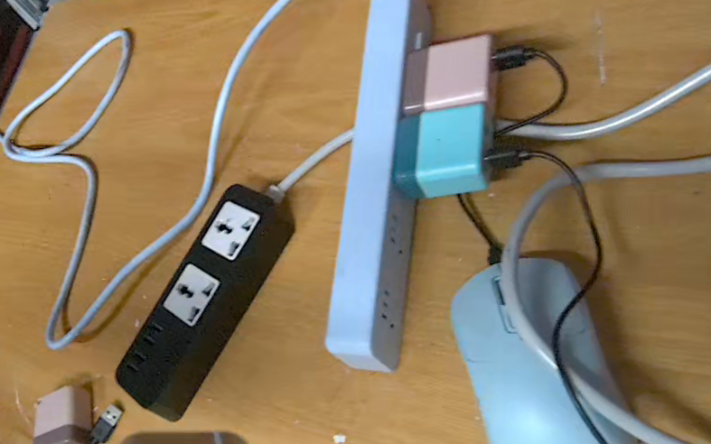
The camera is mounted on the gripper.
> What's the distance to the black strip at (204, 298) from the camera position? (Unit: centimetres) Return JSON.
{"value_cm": 39.5}
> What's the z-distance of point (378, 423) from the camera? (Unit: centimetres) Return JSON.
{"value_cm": 35.0}
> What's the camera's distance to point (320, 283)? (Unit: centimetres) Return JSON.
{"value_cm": 40.5}
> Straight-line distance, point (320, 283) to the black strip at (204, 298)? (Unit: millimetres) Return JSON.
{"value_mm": 76}
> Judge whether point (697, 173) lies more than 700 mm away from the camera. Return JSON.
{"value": false}
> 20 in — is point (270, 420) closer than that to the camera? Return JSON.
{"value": true}
